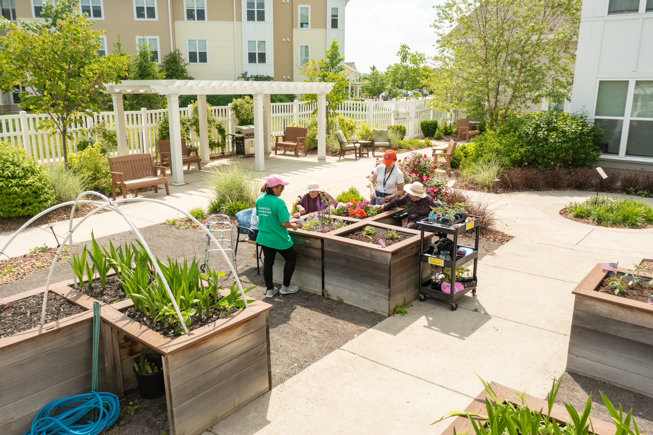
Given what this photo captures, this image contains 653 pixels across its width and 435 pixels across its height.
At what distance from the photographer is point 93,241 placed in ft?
14.8

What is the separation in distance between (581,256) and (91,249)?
8.13m

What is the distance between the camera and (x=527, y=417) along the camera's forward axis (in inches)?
98.4

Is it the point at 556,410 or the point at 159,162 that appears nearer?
the point at 556,410

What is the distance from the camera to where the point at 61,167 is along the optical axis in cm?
1162

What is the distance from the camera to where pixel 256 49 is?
104 feet

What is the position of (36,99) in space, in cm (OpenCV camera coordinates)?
(-683, -277, 1138)

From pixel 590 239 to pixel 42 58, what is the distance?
39.8ft

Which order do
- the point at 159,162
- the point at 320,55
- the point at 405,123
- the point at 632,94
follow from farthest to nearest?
the point at 320,55, the point at 405,123, the point at 159,162, the point at 632,94

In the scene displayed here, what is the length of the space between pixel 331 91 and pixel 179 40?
15192 mm

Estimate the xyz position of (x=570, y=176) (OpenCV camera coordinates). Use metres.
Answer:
(6.41, -1.07, 12.67)

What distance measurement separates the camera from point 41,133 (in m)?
12.9

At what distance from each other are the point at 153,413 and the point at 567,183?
467 inches

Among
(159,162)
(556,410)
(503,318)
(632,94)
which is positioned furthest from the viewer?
(159,162)

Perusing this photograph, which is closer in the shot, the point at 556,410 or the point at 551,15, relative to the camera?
the point at 556,410

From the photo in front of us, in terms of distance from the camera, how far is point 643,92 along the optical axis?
1231 centimetres

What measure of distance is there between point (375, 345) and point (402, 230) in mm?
1828

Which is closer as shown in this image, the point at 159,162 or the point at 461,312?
the point at 461,312

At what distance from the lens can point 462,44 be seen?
16297 mm

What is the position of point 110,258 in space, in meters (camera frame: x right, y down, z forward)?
(-2.11, 0.40, 4.71)

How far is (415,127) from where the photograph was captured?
23172 millimetres

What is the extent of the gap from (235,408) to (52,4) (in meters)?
29.4

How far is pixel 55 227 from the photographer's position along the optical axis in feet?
30.5
